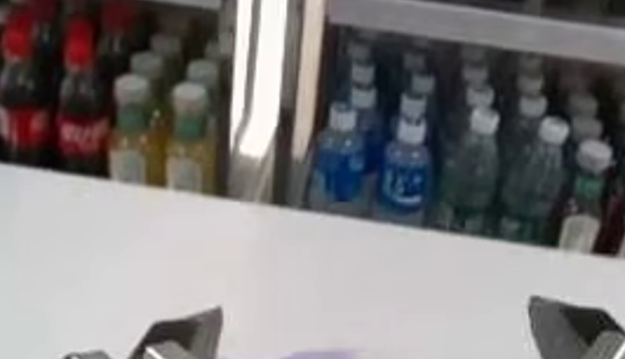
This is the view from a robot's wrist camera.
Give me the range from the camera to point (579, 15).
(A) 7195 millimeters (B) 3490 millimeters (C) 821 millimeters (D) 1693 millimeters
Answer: C
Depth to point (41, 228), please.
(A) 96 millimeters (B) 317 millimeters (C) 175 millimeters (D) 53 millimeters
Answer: B
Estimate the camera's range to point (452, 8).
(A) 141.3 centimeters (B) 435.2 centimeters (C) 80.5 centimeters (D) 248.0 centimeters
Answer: C
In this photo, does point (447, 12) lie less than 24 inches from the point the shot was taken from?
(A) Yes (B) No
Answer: B
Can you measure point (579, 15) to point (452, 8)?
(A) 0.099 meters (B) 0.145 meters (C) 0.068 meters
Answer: B
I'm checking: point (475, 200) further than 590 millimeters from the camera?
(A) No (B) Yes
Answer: B
